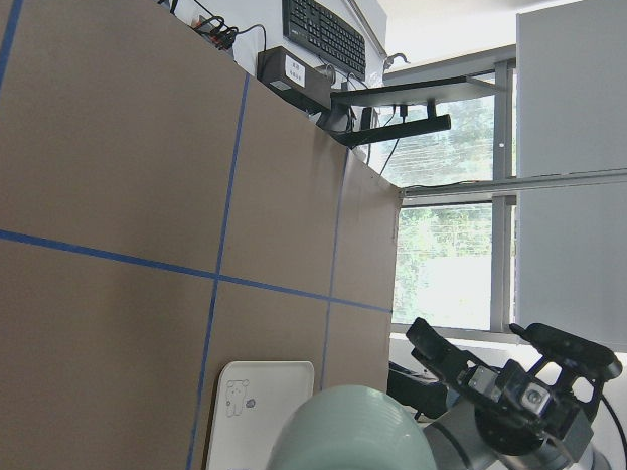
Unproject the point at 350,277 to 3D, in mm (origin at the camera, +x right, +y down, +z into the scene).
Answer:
(100, 113, 1249)

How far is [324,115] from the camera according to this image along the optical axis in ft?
4.209

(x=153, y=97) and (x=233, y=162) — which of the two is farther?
(x=233, y=162)

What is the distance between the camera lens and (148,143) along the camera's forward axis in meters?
0.710

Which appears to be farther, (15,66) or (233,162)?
(233,162)

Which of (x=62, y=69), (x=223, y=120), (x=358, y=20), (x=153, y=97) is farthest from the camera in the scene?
(x=358, y=20)

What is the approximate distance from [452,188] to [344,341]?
1.948 ft

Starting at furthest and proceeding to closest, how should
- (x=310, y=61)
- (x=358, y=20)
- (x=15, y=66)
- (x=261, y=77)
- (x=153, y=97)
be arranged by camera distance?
(x=358, y=20) > (x=310, y=61) > (x=261, y=77) > (x=153, y=97) > (x=15, y=66)

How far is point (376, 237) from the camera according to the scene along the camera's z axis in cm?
139.5

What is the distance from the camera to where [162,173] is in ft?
2.398

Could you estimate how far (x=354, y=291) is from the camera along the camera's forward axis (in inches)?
50.02

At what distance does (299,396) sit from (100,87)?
732 millimetres

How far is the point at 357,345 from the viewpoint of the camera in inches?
50.31

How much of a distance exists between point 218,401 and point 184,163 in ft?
1.360

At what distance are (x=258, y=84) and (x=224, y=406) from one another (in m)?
0.617

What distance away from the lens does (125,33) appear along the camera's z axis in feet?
2.231

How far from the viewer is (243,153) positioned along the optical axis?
0.892 meters

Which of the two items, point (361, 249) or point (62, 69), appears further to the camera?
point (361, 249)

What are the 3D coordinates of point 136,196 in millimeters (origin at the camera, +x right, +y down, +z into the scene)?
(-262, -57, 691)

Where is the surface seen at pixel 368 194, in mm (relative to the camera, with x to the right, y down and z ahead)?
(160, -117, 1353)

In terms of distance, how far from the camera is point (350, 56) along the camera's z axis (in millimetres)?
1455

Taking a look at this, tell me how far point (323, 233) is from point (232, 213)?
1.067 feet

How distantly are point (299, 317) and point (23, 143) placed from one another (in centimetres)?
64.9
